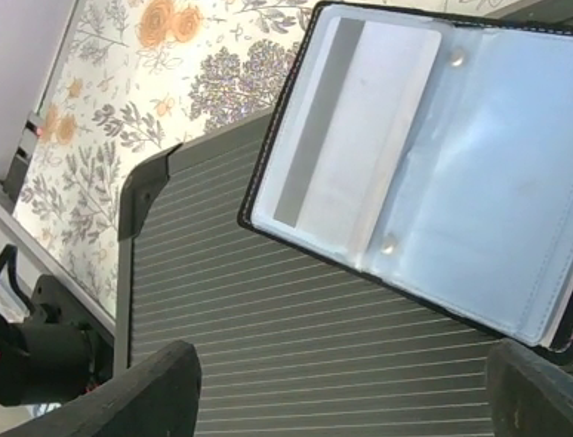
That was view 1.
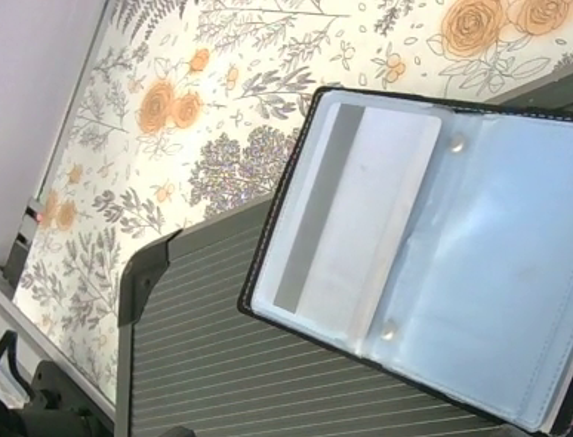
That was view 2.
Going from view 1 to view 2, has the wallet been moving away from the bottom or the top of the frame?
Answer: The top
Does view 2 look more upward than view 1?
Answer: Yes
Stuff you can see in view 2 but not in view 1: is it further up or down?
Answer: Up
